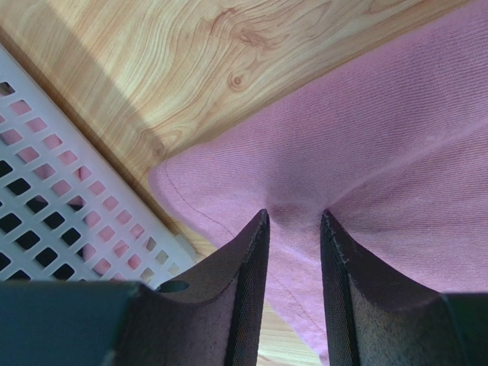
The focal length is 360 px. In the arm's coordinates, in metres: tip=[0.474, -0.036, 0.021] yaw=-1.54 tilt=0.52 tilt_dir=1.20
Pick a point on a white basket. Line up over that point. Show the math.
White basket: at (7, 194)
Spot straight below the gripper: (294, 218)
Gap right in the image ≈ -0.113 m
Gap up in the image ≈ 0.005 m
Image right, in the arm's axes = (cos(yaw), sin(yaw)) = (cos(-1.54), sin(-1.54)) = (0.031, -1.000)
Image up, in the arm's axes = (-sin(yaw), cos(yaw)) = (1.000, 0.031)
Move = gap right × image right + gap up × image up = -0.113 × (0.031, -1.000) + 0.005 × (1.000, 0.031) = (0.001, 0.113) m
New position = tip + move = (0.474, -0.036) + (0.001, 0.113) = (0.475, 0.077) m
Distance to move = √(0.001² + 0.113²) = 0.113 m
Lined up to begin with (within 0.02 m)? 0.113 ≥ 0.02, so no
